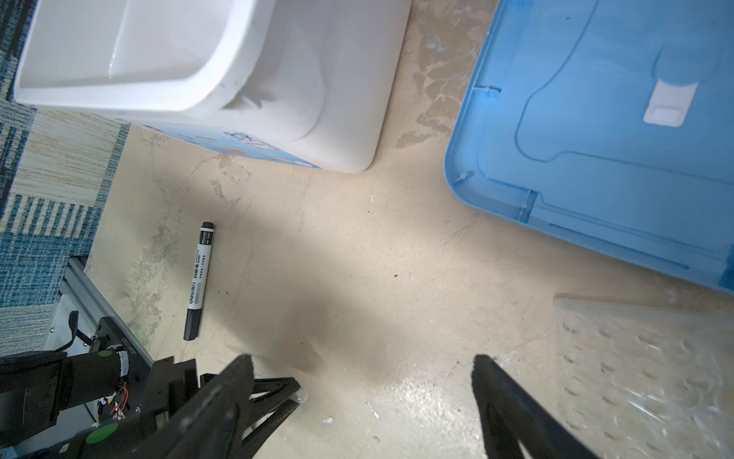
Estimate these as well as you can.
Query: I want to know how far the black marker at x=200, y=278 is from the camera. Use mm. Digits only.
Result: 338
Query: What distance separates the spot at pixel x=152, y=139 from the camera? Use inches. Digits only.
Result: 18.2
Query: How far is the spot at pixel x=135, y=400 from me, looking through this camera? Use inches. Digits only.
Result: 14.8
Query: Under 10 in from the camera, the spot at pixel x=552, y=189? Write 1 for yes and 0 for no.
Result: 1
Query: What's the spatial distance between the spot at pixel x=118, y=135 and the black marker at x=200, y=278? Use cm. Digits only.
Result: 45.5
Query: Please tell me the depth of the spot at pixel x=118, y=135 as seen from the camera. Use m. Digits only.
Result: 0.556
